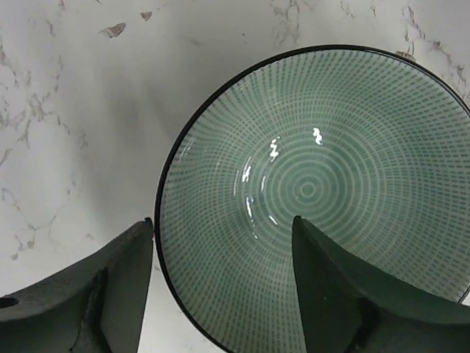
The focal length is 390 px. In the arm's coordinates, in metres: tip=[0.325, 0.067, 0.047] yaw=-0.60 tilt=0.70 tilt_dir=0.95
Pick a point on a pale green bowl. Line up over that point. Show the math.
Pale green bowl: at (348, 138)
Where the gripper would land: (221, 222)
Gap right in the image ≈ 0.051 m
Gap up in the image ≈ 0.033 m
Image right, in the arm's axes = (cos(yaw), sin(yaw)) = (cos(-0.60), sin(-0.60)) = (0.825, -0.565)
Image up, in the arm's axes = (-sin(yaw), cos(yaw)) = (0.565, 0.825)
Move = gap right × image right + gap up × image up = 0.051 × (0.825, -0.565) + 0.033 × (0.565, 0.825) = (0.061, -0.002) m
Target = tip + move = (0.325, 0.067) + (0.061, -0.002) = (0.386, 0.065) m
Length of the move = √(0.061² + (-0.002)²) = 0.061 m
Lined up to begin with (within 0.02 m)? 0.061 ≥ 0.02, so no
